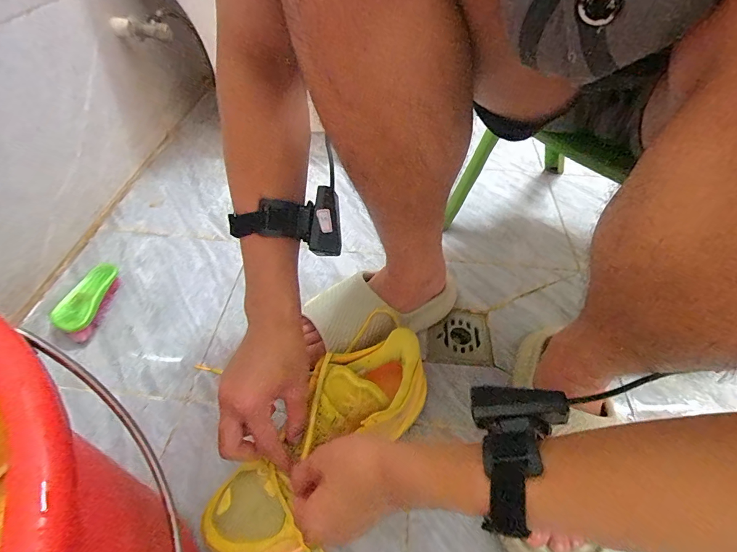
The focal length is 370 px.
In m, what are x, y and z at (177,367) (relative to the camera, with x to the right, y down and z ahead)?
(-0.276, 0.132, 0.539)

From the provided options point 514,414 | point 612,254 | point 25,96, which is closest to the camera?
point 612,254

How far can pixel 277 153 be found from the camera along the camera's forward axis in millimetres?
366

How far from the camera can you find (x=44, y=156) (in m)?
0.621

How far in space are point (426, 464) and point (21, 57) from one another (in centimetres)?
81.6

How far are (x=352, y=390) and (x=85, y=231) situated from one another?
2.084 ft

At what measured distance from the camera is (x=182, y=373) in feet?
1.754

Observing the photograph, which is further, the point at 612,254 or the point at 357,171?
the point at 357,171

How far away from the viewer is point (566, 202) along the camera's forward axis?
801 millimetres

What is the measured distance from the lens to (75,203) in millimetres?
689

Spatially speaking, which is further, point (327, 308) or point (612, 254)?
point (327, 308)

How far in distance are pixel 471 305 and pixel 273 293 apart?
0.378m

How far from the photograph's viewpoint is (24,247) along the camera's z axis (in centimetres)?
58.9

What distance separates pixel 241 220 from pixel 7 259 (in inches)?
18.30

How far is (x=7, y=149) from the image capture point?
0.558m

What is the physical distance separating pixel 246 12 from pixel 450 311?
1.560 feet

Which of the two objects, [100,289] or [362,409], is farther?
[100,289]

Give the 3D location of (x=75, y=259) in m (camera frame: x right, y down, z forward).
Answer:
(-0.535, -0.030, 0.679)

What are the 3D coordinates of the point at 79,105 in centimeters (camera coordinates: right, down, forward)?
(-54.1, -32.0, 69.7)

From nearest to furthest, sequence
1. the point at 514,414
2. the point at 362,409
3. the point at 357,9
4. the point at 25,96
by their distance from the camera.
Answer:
the point at 357,9
the point at 514,414
the point at 362,409
the point at 25,96

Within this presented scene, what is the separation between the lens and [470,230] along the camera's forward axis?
0.753 m

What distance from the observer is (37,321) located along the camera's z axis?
58.9 cm

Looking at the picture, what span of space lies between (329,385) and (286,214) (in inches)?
7.79
